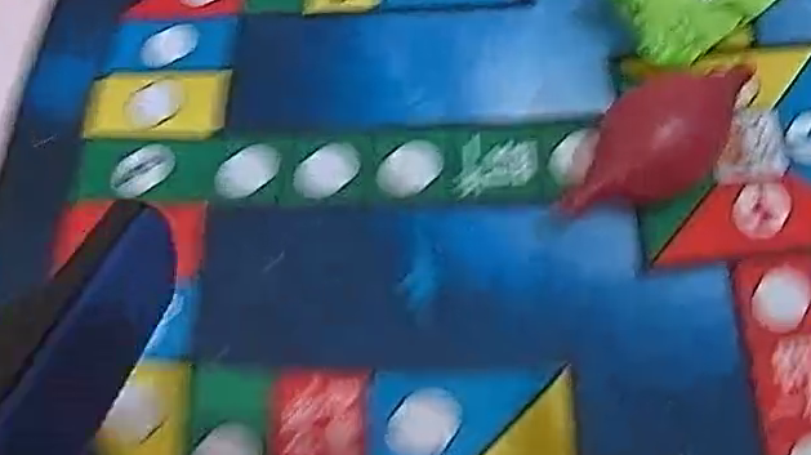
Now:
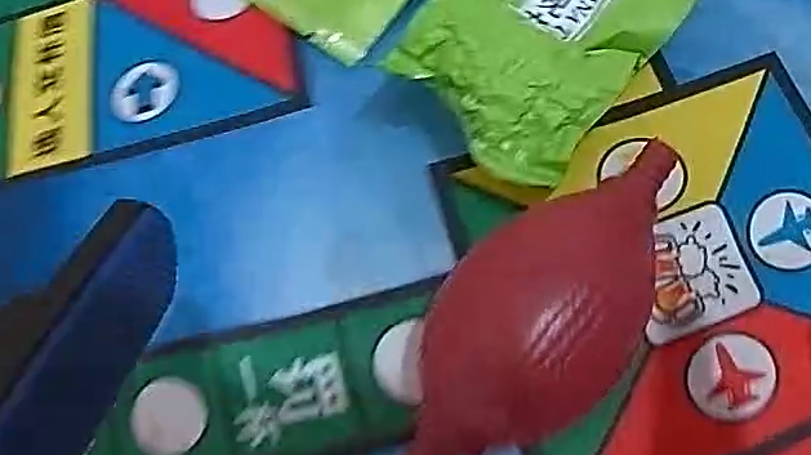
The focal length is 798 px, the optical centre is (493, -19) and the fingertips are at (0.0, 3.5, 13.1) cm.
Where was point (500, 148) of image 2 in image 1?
[652, 50]
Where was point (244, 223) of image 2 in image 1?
[483, 64]
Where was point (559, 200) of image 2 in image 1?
[682, 82]
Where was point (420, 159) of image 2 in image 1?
[601, 50]
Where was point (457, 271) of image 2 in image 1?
[614, 112]
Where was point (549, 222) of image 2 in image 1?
[674, 93]
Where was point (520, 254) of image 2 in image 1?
[655, 108]
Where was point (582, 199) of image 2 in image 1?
[695, 85]
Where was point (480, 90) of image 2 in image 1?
[645, 15]
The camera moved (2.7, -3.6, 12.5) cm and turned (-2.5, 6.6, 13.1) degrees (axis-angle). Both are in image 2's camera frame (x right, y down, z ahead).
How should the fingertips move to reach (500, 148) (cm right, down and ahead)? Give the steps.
Match in image 1: (652, 50)
Lens distortion: small
Corrected for the turn = (652, 50) rotated by (2.5, -6.6, -13.1) degrees = (566, -12)
Parallax in y = -12 − 148 = -160 px
Pixels from centre = -12 − (-19) = 7 px
Depth = (focal length × move down − pixels from centre × move ahead) / parallax = (798 × (-3.6) − 7 × 12.5) / (-160) = (-2872.8 − 87.5) / (-160) = -2960.3 / (-160) = 18.5 cm
Right of the camera = (x − centre x) × depth / focal length = (500 − 493) × 18.5 / 798 = 0.2 cm
Down from the camera = (y − centre y) × depth / focal length = (148 − (-19)) × 18.5 / 798 = 3.9 cm
From the fingertips = (right, down, depth) − fingertips = (0.2, 3.9, 18.5) − (0.0, 3.5, 13.1) = (0.2, 0.4, 5.4) cm
Between the fingers? no
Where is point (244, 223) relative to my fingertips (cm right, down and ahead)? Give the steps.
Match in image 1: (483, 64)
Lens distortion: too large to triangulate
Depth ≈ 18.1 cm
Right of the camera ≈ -6.1 cm
Down from the camera ≈ 5.9 cm
From the fingertips = (right, down, depth) − fingertips = (-6.1, 5.9, 18.1) − (0.0, 3.5, 13.1) = (-6.1, 2.4, 5.0) cm
Between the fingers? no
